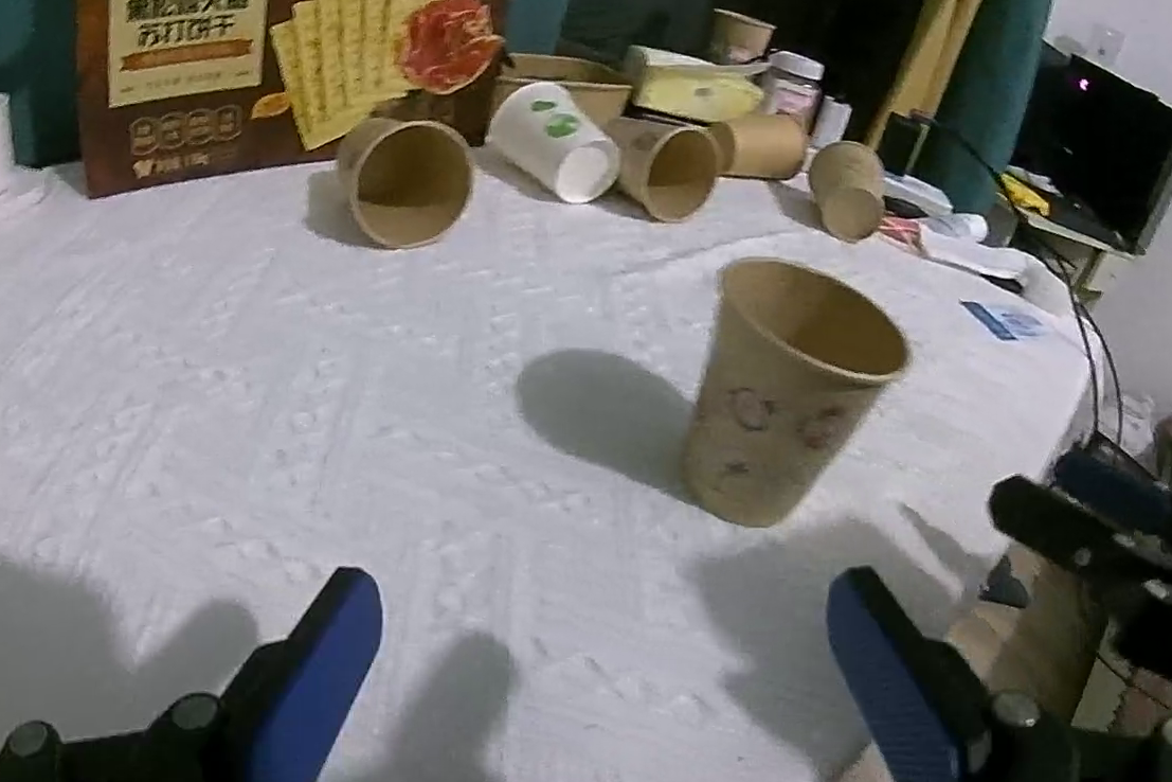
> How far should the jaws open to grab the brown cup @ (764, 371)? (in inches)
approximately 2.2 in
> Which of the two, the white cup @ (541, 132) or the brown cup @ (764, 371), is further from the camera?
the white cup
> How long would the brown cup @ (764, 371) be if I held it up to a ruler? (in inches)
approximately 3.9 in
> Can you measure the brown cup @ (764, 371) to the white cup @ (541, 132)? (in inches)
approximately 12.0 in
